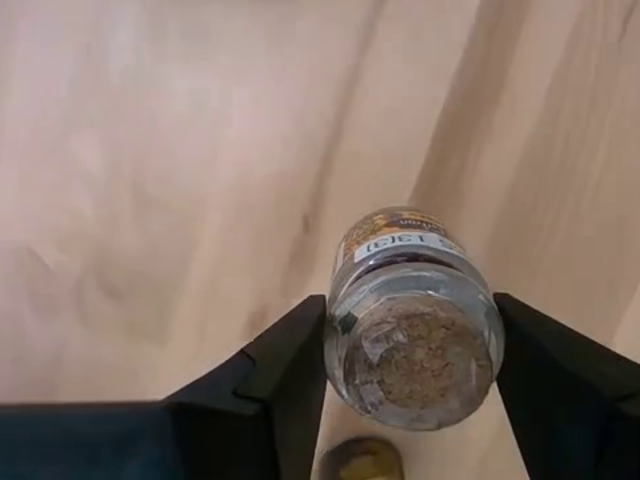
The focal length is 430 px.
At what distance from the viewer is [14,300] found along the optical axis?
0.728 feet

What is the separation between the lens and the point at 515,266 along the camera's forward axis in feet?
0.717

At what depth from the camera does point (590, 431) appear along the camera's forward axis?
58mm

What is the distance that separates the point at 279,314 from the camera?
22.4 cm

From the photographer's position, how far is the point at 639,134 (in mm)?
204

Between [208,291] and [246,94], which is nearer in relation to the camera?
[246,94]

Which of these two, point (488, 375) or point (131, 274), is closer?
point (488, 375)

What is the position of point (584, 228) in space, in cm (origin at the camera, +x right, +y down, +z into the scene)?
(13.9, -0.6, 21.4)

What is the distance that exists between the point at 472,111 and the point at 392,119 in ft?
0.129

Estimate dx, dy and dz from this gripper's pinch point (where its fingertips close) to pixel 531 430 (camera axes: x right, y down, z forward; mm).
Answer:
(18, 15, -31)

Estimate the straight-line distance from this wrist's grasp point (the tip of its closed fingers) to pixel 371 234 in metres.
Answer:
0.023

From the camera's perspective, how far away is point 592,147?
8.09 inches

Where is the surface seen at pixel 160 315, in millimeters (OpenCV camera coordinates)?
(-79, 38, 224)

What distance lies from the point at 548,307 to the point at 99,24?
0.256 metres

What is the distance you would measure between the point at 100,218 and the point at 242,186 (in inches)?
2.67

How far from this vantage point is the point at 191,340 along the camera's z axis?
0.744 feet

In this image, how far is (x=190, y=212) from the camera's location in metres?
0.213

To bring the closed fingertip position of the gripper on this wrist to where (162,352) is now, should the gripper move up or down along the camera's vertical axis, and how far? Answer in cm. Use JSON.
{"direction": "down", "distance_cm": 3.7}

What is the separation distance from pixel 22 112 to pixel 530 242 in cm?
24.7

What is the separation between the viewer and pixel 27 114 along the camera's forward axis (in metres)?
0.203

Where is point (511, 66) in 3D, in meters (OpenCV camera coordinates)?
(0.091, -0.083, 0.197)

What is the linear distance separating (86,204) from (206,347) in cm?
8.9

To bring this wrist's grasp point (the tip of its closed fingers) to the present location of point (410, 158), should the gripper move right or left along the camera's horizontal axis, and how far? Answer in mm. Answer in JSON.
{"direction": "right", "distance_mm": 23}

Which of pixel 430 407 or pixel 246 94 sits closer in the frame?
pixel 430 407

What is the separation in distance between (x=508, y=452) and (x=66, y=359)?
24.8cm
